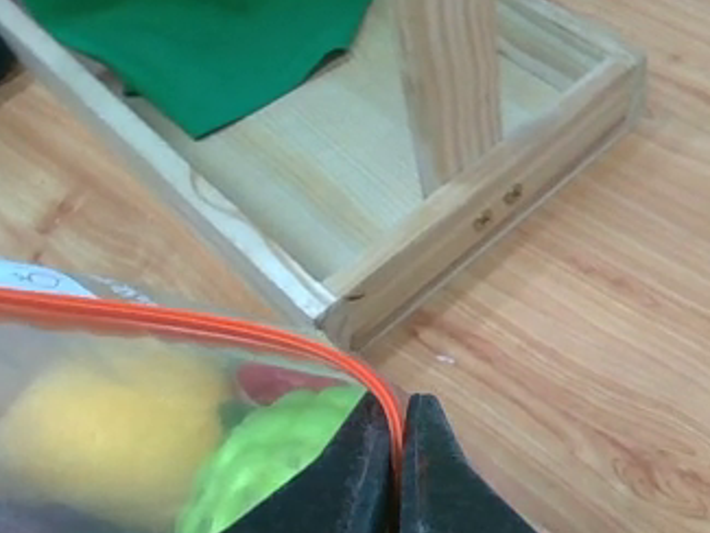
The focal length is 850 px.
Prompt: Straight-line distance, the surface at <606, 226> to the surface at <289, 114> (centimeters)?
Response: ~21.3 cm

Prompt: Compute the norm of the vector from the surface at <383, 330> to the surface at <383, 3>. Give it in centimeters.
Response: About 26.5 cm, straight-line.

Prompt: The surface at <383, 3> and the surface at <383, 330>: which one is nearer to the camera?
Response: The surface at <383, 330> is in front.

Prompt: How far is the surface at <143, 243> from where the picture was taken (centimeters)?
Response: Maybe 51.5 cm.

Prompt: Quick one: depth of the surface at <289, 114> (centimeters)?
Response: Close to 54.9 cm.

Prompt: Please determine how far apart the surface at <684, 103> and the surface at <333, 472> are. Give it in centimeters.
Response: ~46.2 cm

